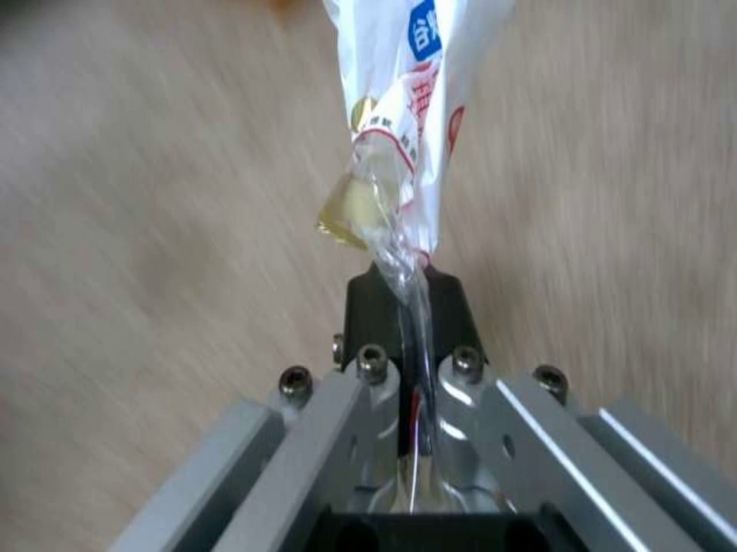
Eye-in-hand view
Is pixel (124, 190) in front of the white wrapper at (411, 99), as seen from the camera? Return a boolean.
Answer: False
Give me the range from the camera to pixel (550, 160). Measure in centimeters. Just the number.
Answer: 25.2
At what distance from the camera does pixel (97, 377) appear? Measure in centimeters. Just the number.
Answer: 22.8
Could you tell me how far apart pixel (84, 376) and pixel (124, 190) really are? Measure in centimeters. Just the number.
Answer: 13.0
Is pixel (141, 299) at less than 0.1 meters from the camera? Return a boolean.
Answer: False
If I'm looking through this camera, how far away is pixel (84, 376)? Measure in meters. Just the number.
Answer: 0.230
